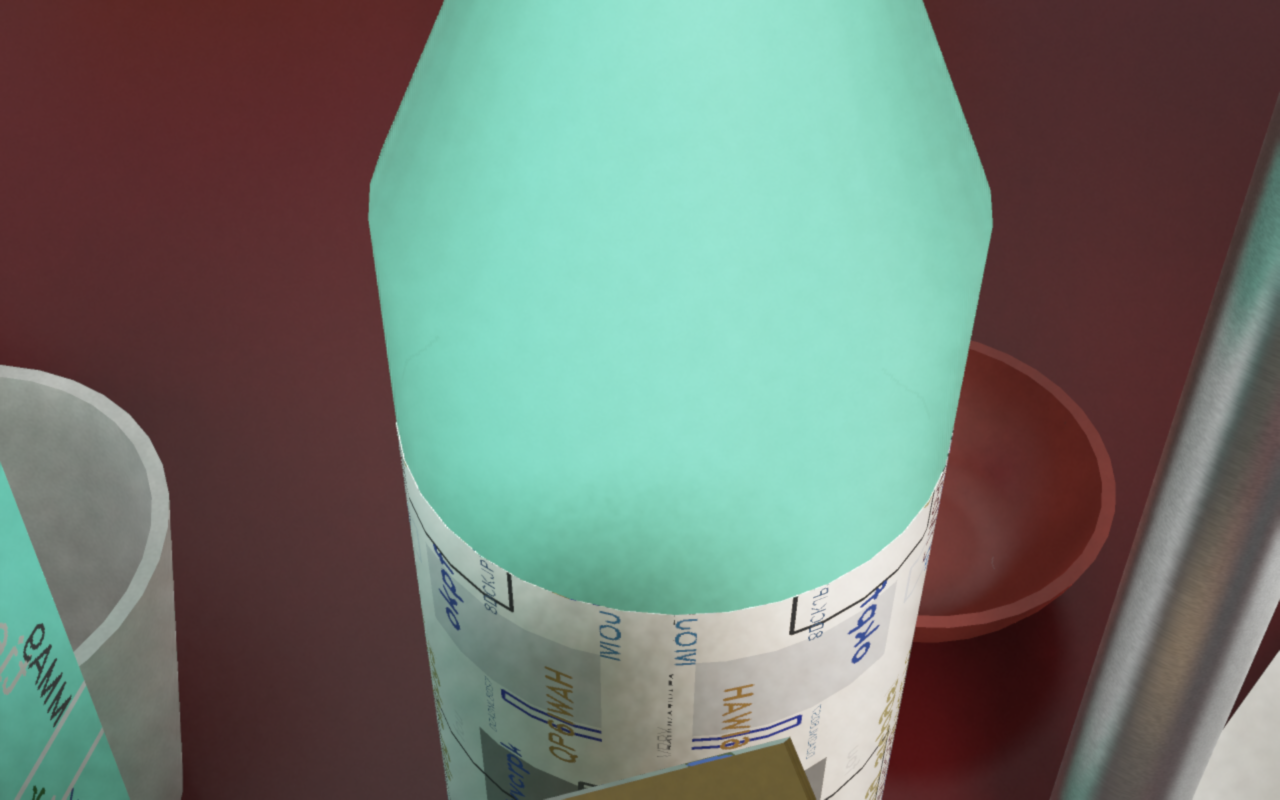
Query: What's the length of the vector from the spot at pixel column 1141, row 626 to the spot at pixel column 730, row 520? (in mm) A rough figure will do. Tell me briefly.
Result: Roughly 79 mm.
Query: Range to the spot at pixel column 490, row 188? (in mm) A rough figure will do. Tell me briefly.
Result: About 187 mm.
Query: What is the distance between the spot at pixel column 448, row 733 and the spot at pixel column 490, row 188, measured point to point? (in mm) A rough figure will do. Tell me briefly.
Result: Best guess: 113 mm.
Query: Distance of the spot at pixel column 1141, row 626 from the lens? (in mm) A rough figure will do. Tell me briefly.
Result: Roughly 250 mm.
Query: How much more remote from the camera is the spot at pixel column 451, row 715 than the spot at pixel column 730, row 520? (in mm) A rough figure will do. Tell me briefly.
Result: 61 mm farther.
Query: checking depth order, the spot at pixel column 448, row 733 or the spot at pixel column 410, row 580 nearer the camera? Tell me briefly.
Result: the spot at pixel column 448, row 733
